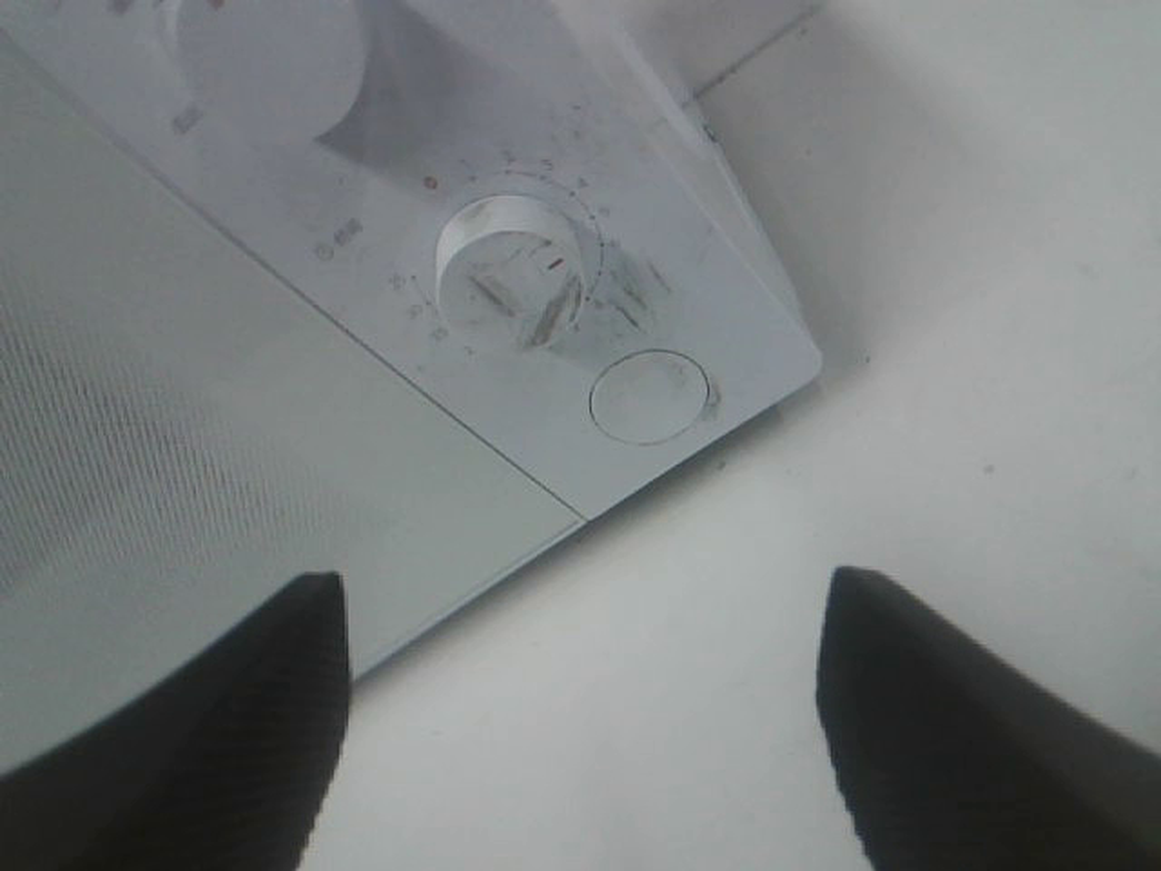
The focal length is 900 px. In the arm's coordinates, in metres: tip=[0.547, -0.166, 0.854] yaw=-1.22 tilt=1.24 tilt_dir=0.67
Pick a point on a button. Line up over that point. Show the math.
Button: pixel (652, 394)
Where the gripper would land: (963, 854)
Error right in the picture ≈ -0.037 m
Error up in the picture ≈ 0.122 m
Picture right, in the arm's axes = (cos(yaw), sin(yaw)) = (cos(-1.22), sin(-1.22)) = (0.344, -0.939)
Picture up, in the arm's axes = (-sin(yaw), cos(yaw)) = (0.939, 0.344)
Move = error right × picture right + error up × picture up = -0.037 × (0.344, -0.939) + 0.122 × (0.939, 0.344) = (0.102, 0.077) m
New position = tip + move = (0.547, -0.166) + (0.102, 0.077) = (0.649, -0.089) m
Length of the move = √(0.102² + 0.077²) = 0.128 m
Already lined up (within 0.02 m)? 0.128 ≥ 0.02, so no
